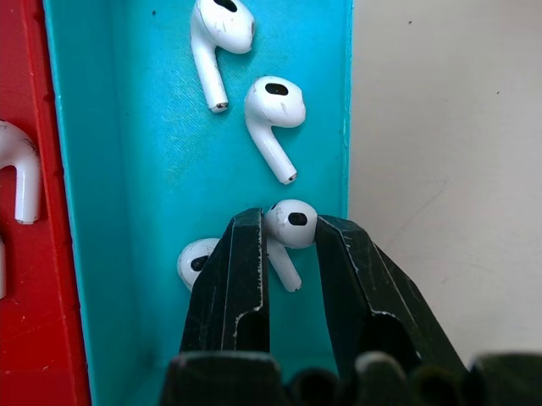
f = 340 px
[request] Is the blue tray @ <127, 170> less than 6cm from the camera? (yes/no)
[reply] no
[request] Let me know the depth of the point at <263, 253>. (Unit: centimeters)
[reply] around 7.4cm
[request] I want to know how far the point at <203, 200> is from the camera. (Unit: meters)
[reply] around 0.110m
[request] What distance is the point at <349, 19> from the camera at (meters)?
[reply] around 0.100m
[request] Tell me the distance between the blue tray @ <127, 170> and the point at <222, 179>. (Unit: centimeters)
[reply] around 3.0cm
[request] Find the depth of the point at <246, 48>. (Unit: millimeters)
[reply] around 101mm
